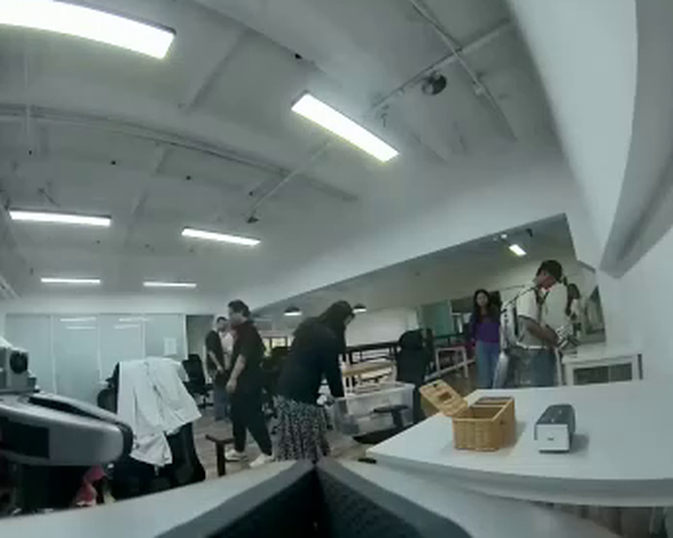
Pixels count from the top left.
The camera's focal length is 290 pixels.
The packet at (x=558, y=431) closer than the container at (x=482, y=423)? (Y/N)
Y
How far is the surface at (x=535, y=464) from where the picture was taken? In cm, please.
~54.1 centimeters
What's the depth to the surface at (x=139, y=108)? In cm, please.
~246.0 centimeters
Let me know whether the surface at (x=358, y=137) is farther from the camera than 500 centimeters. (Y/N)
N
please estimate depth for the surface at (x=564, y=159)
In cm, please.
~283.5 centimeters
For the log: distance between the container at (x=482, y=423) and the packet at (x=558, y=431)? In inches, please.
~8.2 inches
